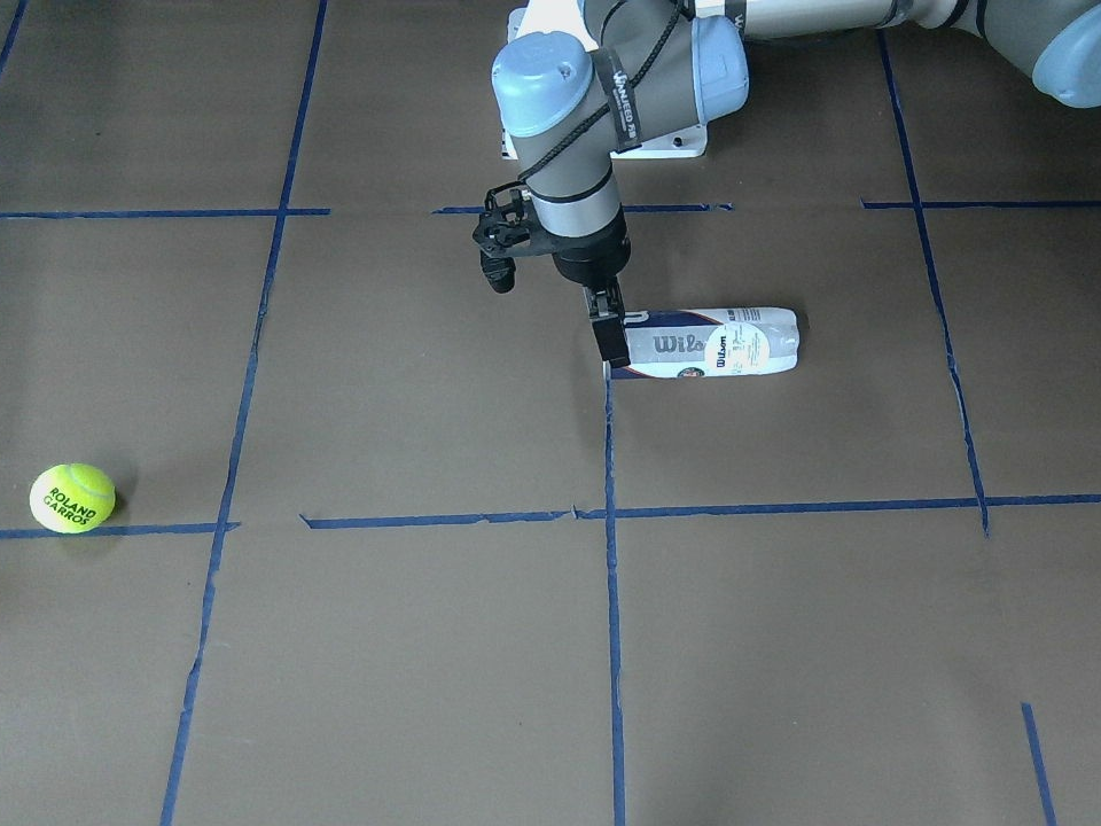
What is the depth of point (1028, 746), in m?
0.753
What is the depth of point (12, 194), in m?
0.962
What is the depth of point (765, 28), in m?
0.731
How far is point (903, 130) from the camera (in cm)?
106.5
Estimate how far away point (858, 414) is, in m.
0.890
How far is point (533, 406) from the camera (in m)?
0.881
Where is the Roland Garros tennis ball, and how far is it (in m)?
(75, 498), 0.759 m
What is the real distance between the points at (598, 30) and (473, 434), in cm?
42.2
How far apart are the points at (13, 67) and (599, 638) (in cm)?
107.3
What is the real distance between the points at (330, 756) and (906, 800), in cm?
53.2
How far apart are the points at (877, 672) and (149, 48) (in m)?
1.210
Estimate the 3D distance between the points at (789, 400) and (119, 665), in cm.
72.0
